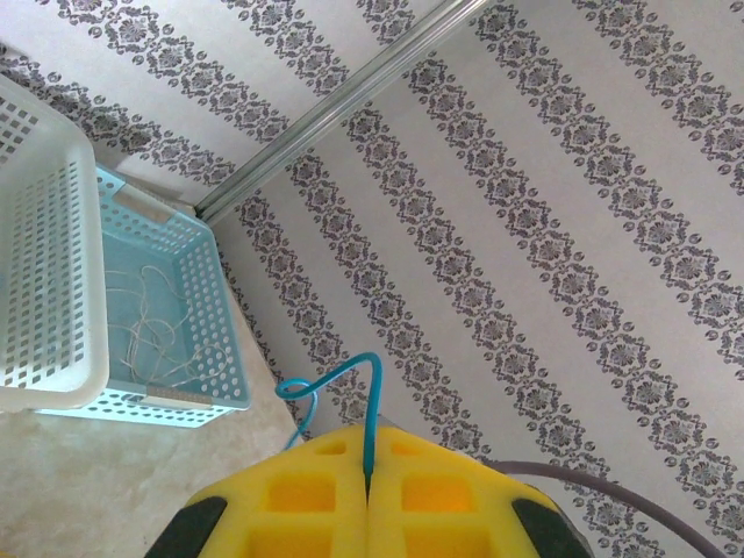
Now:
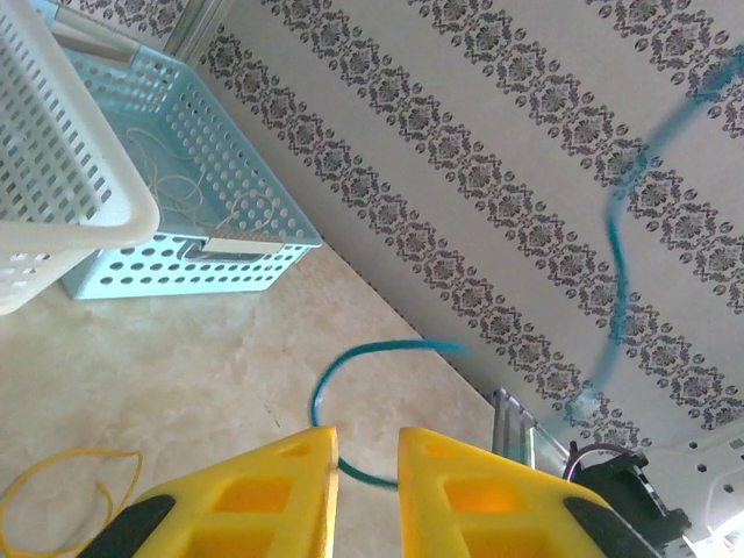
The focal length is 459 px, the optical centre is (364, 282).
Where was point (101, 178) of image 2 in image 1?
[82, 343]
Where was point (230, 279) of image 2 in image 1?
[165, 417]
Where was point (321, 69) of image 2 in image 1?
[322, 246]
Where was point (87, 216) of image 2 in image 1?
[61, 366]
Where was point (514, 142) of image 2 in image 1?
[455, 353]
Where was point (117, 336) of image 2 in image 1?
[51, 449]
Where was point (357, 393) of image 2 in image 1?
hidden
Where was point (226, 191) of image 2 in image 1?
[199, 335]
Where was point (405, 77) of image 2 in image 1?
[383, 274]
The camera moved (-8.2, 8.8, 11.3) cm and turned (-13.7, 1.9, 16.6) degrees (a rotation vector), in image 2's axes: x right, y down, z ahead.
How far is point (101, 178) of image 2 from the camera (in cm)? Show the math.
Match in image 1: (82, 343)
Lens distortion: small
With the camera's turn undone = (82, 343) rotated by (13.7, -1.9, -16.6) degrees = (81, 315)
Parallax in y = 315 - 178 = 137 px
Pixels from centre = 315 - 282 = 33 px
Depth = (focal length * move down - pixels from centre * move ahead) / parallax = (459 * 8.8 - 33 * 11.3) / 137 = (4039.2 - 372.9) / 137 = 3666.3 / 137 = 26.8 cm
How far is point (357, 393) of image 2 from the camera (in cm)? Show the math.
Match in image 1: hidden, so can't triangulate
Estimated depth ~ 44.9 cm
